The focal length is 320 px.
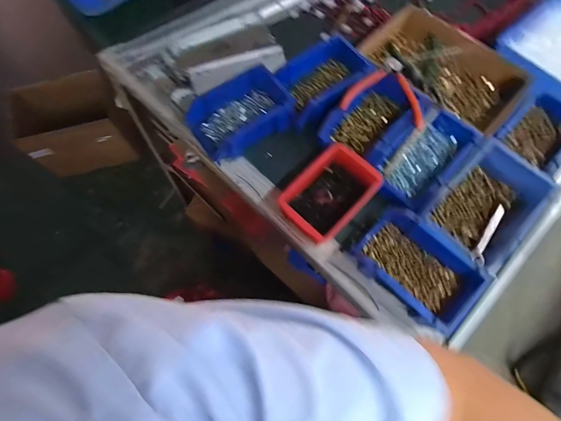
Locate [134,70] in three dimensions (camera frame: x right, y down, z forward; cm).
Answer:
(-27.8, -26.6, 59.9)

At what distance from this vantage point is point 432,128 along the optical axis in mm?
546

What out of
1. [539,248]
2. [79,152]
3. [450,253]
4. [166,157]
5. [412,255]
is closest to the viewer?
[450,253]

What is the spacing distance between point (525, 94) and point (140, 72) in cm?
67.7

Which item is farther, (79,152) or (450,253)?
(79,152)

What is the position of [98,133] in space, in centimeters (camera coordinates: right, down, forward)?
(-68.4, -29.1, 118.2)

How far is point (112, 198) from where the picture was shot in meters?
1.362

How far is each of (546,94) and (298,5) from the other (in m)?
0.489

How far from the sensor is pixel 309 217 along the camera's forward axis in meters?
0.527

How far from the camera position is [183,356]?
0.131m

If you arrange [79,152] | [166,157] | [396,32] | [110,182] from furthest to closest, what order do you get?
[110,182] → [79,152] → [166,157] → [396,32]

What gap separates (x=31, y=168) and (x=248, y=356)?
143.4 cm

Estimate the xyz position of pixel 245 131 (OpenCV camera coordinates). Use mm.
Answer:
(-60, -132, 532)

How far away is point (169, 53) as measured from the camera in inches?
22.79

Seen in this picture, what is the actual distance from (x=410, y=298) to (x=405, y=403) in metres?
0.267

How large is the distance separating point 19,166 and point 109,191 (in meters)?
0.315

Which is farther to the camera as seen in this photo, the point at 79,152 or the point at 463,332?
the point at 79,152

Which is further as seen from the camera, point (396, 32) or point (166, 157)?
point (166, 157)

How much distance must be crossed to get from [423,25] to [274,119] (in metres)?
0.360

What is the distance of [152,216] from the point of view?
4.480 feet

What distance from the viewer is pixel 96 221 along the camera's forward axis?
1.360 meters

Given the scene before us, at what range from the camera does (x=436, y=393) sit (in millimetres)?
189

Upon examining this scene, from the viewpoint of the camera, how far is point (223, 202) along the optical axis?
1.005 metres
